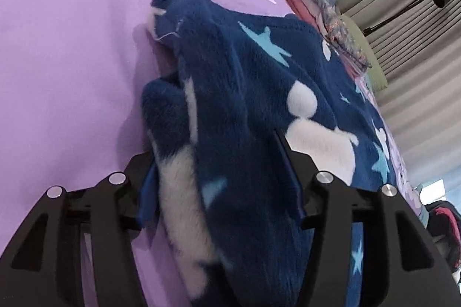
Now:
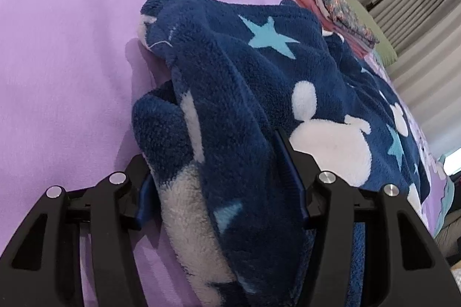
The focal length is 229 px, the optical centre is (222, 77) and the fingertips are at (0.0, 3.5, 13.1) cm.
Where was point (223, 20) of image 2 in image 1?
[224, 23]
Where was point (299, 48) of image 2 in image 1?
[292, 60]
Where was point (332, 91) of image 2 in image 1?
[324, 102]
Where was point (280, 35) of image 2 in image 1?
[275, 46]
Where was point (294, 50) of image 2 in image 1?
[288, 61]
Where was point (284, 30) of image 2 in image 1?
[279, 41]
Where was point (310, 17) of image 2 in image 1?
[307, 29]
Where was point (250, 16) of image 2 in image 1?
[249, 23]
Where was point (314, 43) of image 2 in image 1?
[309, 56]
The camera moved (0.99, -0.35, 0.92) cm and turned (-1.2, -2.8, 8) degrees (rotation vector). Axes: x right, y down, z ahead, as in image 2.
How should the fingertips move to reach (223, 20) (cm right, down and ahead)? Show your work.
In image 1: (224, 23)
Lens distortion: small
Corrected for the turn = (224, 23) rotated by (1.2, 2.8, -8) degrees = (227, 17)
Shift in x = 227 - 223 = 4 px, too small to triangulate
Estimated depth ≈ 15.0 cm
Right of the camera = (x - centre x) · depth / focal length = (223 - 222) · 15.0 / 229 = 0.1 cm
Down from the camera = (y - centre y) · depth / focal length = (20 - 77) · 15.0 / 229 = -3.7 cm
Offset = (right, down, depth) - fingertips = (0.1, -3.7, 15.0) - (0.0, 3.5, 13.1) = (0.1, -7.2, 1.9) cm
Between the fingers? no
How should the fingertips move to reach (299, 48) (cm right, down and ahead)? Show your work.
In image 1: (292, 60)
Lens distortion: small
Corrected for the turn = (292, 60) rotated by (1.2, 2.8, -8) degrees = (301, 44)
Shift in y = 44 - 48 = -4 px, too small to triangulate
Estimated depth ≈ 17.0 cm
Right of the camera ≈ 6.0 cm
Down from the camera ≈ -2.3 cm
Offset = (right, down, depth) - fingertips = (6.0, -2.3, 17.0) - (0.0, 3.5, 13.1) = (6.0, -5.8, 3.9) cm
Between the fingers? no
